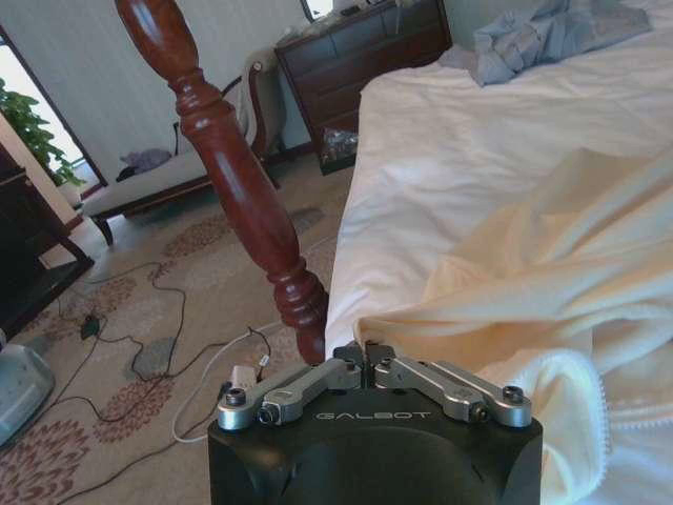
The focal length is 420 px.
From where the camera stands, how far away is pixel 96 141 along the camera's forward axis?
3754 mm

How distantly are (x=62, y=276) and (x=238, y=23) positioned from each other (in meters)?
2.301

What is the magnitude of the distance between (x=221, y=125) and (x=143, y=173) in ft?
10.416

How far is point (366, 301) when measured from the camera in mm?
430

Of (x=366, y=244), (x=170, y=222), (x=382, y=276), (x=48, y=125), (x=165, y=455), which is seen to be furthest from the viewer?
(x=48, y=125)

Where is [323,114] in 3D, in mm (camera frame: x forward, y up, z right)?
(3045, 1056, -106)

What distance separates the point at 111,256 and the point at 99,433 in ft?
6.744

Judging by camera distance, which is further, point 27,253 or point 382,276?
point 27,253

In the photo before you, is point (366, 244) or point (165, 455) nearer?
point (366, 244)

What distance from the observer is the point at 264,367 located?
1372 mm

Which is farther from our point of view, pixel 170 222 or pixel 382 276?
pixel 170 222

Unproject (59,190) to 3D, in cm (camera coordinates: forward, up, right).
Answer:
(468.1, 76.0, -316.7)

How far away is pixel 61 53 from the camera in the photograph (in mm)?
3393

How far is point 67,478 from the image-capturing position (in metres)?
1.290

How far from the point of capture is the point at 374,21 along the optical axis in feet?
8.928

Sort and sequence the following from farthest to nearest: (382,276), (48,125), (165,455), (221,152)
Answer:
(48,125), (165,455), (221,152), (382,276)

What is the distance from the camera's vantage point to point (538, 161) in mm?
577

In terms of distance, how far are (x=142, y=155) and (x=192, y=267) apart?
1.724m

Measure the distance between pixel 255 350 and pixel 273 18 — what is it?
2774 millimetres

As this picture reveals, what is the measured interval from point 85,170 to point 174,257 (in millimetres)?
3661

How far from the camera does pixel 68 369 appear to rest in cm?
187.7

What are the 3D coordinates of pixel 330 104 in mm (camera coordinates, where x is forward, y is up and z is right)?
(3012, 1114, -51)

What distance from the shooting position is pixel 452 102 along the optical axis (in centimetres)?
98.9
